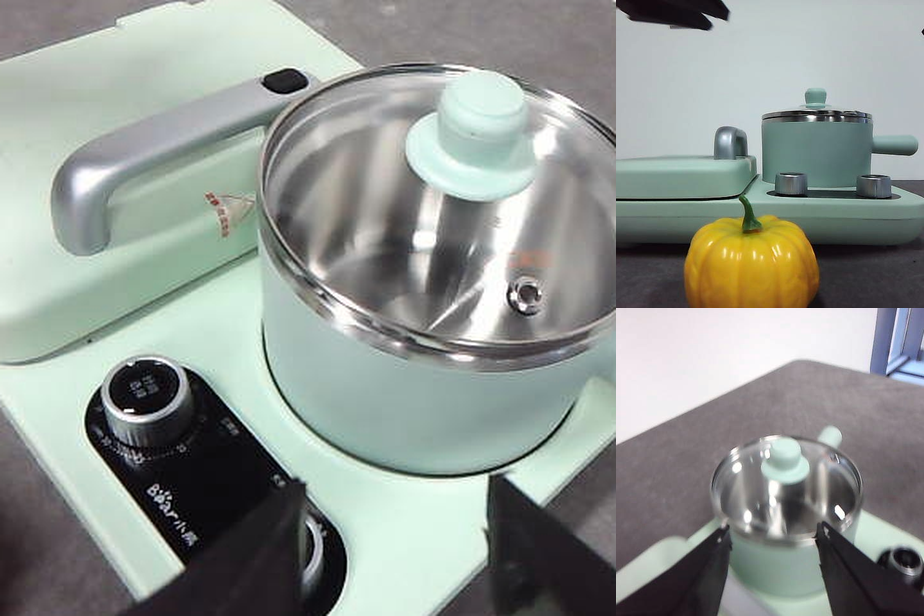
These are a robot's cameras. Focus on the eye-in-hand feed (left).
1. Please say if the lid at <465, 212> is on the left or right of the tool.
Right.
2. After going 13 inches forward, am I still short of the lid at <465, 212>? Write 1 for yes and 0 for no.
0
